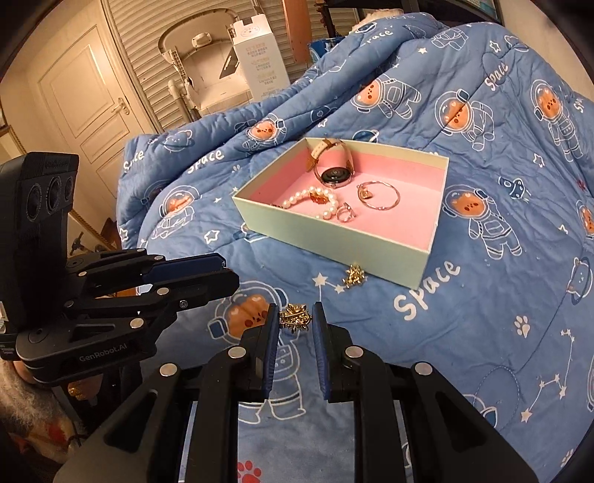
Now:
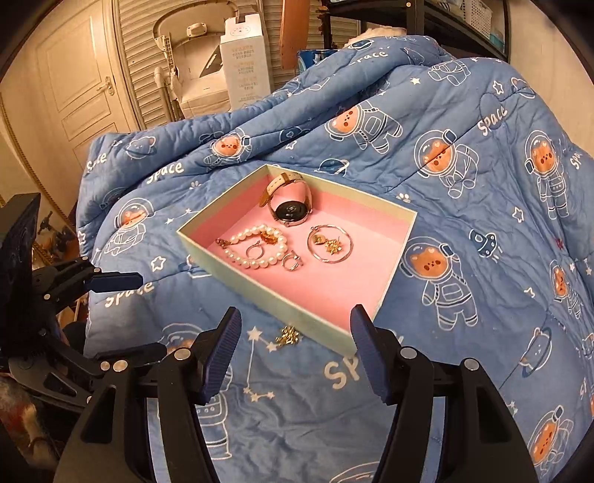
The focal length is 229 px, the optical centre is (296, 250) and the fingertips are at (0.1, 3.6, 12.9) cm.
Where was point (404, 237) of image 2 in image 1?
[441, 183]
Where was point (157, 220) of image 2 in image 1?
[205, 201]
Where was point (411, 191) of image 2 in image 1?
[439, 149]
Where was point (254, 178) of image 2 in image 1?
[297, 149]
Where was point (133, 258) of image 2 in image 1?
[184, 236]
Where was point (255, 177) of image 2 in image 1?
[298, 148]
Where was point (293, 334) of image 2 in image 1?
[359, 272]
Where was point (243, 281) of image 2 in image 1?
[307, 226]
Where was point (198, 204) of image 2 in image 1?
[244, 182]
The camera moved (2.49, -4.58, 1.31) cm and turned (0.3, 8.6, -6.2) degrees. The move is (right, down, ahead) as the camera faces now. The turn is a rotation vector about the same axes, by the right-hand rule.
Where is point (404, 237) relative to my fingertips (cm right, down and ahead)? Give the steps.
Same point in image 1: (441, 183)
Lens distortion: too large to triangulate
Depth ≈ 23.4 cm
Right of the camera ≈ 11.9 cm
Down from the camera ≈ -1.5 cm
From the fingertips = (right, down, depth) - fingertips = (11.9, -1.5, 23.4) - (0.1, 3.6, 12.9) = (11.8, -5.1, 10.5) cm
Would closing now pinch that exact spot? no
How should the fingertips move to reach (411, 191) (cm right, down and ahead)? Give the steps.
Same point in image 1: (439, 149)
Lens distortion: too large to triangulate
Depth ≈ 28.9 cm
Right of the camera ≈ 16.4 cm
Down from the camera ≈ -8.4 cm
From the fingertips = (right, down, depth) - fingertips = (16.4, -8.4, 28.9) - (0.1, 3.6, 12.9) = (16.3, -12.0, 16.0) cm
Would closing now pinch that exact spot? no
